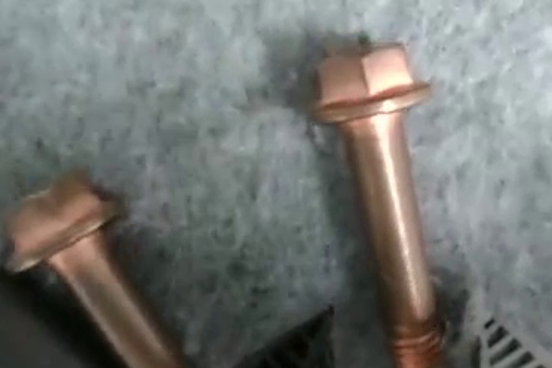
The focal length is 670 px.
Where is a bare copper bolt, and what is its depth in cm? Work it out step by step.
Pixel: (54, 227)
Endpoints: (24, 201), (177, 348)
Size in the image = √((177 - 24)² + (348 - 201)²) = 212 px
Real size ≈ 3.4 cm
Distance = focal length × real size / size in the image = 670 × 3.4 / 212 = 10.7 cm
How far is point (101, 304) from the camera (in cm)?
10.9
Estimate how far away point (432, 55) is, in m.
0.111
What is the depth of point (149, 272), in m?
0.117
